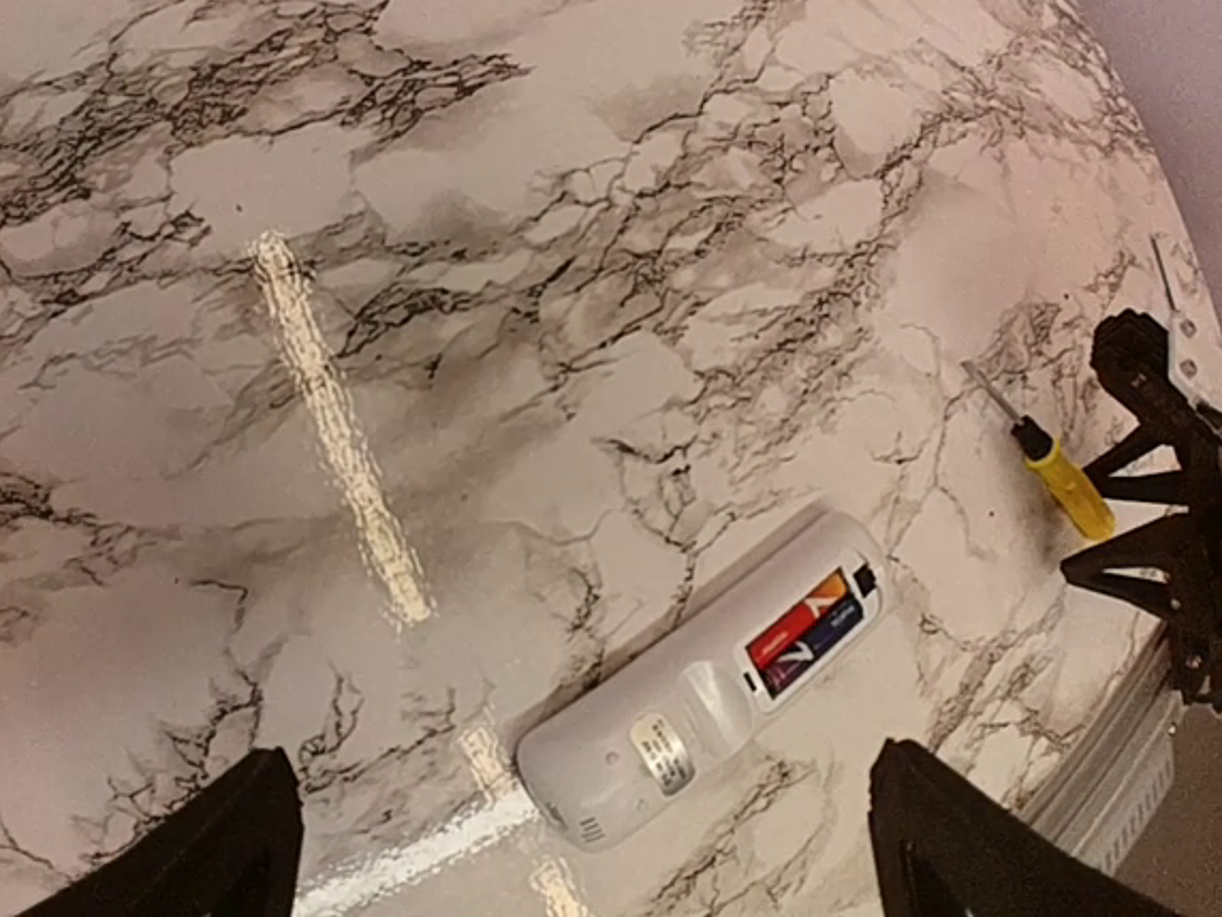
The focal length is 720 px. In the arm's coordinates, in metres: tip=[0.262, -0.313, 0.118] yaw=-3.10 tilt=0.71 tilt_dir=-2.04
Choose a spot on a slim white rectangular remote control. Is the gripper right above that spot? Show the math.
Slim white rectangular remote control: pixel (609, 762)
Where the gripper would land: (439, 677)
Error right in the picture ≈ 0.043 m
Error up in the picture ≈ -0.024 m
Picture right, in the arm's axes = (cos(yaw), sin(yaw)) = (cos(-3.10), sin(-3.10)) = (-0.999, -0.042)
Picture up, in the arm's axes = (-sin(yaw), cos(yaw)) = (0.042, -0.999)
Move = error right × picture right + error up × picture up = 0.043 × (-0.999, -0.042) + (-0.024) × (0.042, -0.999) = (-0.044, 0.022) m
Target = tip + move = (0.262, -0.313) + (-0.044, 0.022) = (0.218, -0.291) m
Distance to move = √((-0.044)² + 0.022²) = 0.049 m
Lined up (within 0.02 m)? 0.049 ≥ 0.02, so no
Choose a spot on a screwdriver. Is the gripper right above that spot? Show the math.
Screwdriver: pixel (1045, 458)
Where the gripper would land: (439, 677)
Error right in the picture ≈ 0.270 m
Error up in the picture ≈ 0.066 m
Picture right, in the arm's axes = (cos(yaw), sin(yaw)) = (cos(-3.10), sin(-3.10)) = (-0.999, -0.042)
Picture up, in the arm's axes = (-sin(yaw), cos(yaw)) = (0.042, -0.999)
Move = error right × picture right + error up × picture up = 0.270 × (-0.999, -0.042) + 0.066 × (0.042, -0.999) = (-0.267, -0.077) m
Target = tip + move = (0.262, -0.313) + (-0.267, -0.077) = (-0.005, -0.390) m
Distance to move = √((-0.267)² + (-0.077)²) = 0.278 m
Lined up (within 0.02 m)? 0.278 ≥ 0.02, so no
